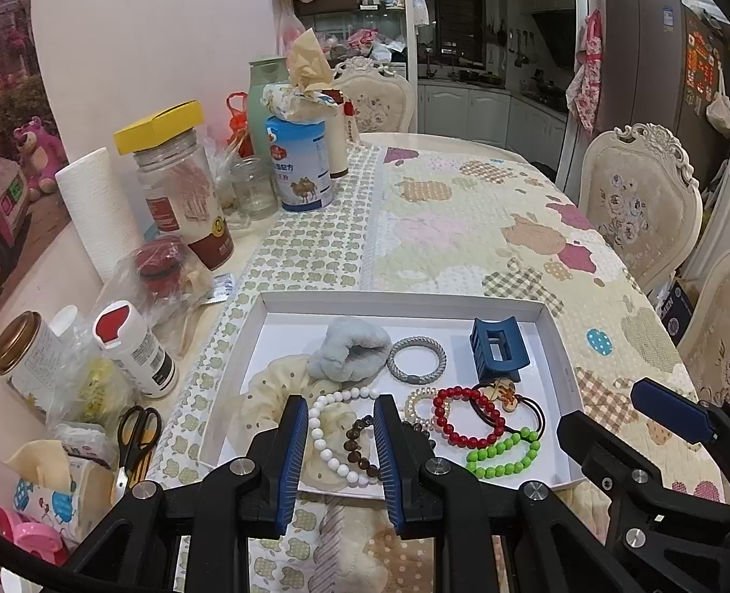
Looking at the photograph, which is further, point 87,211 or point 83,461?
point 87,211

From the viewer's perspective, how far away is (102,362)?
0.258 metres

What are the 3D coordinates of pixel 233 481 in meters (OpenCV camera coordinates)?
(-0.032, 0.045, 0.066)

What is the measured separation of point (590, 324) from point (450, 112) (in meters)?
3.176

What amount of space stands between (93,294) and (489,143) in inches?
140.41

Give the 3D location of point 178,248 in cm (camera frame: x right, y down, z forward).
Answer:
(-23.5, -6.6, 36.3)

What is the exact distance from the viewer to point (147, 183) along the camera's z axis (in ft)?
1.138

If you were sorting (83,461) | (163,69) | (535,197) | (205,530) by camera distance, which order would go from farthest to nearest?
(535,197) > (163,69) > (83,461) > (205,530)

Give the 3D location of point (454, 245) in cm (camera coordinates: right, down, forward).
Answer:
(13.4, -7.7, 47.5)

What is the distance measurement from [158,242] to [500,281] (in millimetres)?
453

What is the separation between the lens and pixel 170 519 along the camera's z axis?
0.055m

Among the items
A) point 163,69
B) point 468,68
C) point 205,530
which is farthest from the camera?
point 468,68

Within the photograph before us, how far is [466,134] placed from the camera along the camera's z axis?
9.759 feet

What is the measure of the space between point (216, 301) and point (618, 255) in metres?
1.013

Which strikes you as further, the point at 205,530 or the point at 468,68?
the point at 468,68

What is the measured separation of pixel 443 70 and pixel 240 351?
374.4 cm

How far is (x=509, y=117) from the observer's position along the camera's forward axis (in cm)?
274.3

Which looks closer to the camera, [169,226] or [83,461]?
[83,461]

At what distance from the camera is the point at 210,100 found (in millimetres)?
622

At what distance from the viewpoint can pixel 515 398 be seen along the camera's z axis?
11.05 inches

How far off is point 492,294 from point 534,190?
40.0cm

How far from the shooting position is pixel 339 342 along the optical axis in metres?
0.274

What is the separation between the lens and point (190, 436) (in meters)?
0.262
